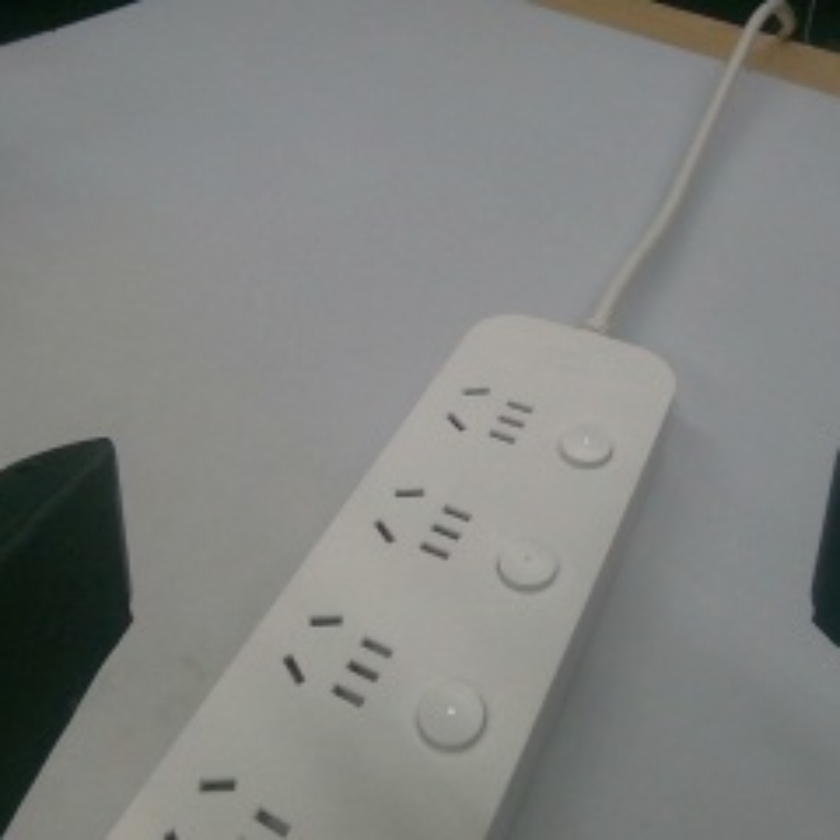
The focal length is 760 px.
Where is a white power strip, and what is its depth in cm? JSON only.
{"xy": [362, 736], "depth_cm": 16.1}
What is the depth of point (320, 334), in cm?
29.8
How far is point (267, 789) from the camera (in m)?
0.155
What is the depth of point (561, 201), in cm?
35.0
